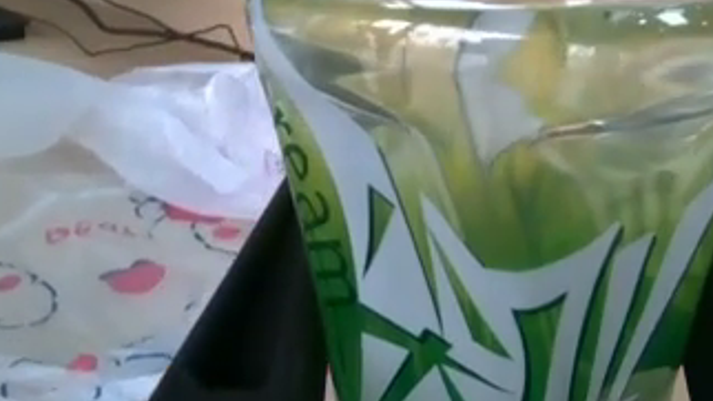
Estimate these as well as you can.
Input: Is the surface at [12, 173] less than 1100 mm from the camera?
a: Yes
b: No
Output: a
Input: How far would I have to move to get from the surface at [40, 375] to the surface at [204, 9] in a straight line?
a: 930 mm
b: 530 mm
c: 172 mm
d: 302 mm
Output: b
Input: What's the camera's distance to the surface at [40, 229]?
a: 881 mm
b: 1786 mm
c: 435 mm
d: 215 mm
Output: c
Input: Which is closest to the camera between the surface at [9, 109] and the surface at [40, 375]?
a: the surface at [9, 109]
b: the surface at [40, 375]
Output: b
Input: The surface at [204, 9] or the surface at [78, 191], farther from camera?
a: the surface at [204, 9]
b: the surface at [78, 191]
Output: a
Input: How far is the surface at [264, 173] from me, looking through this camera?
a: 290 mm
b: 177 mm
c: 474 mm
d: 776 mm
Output: c
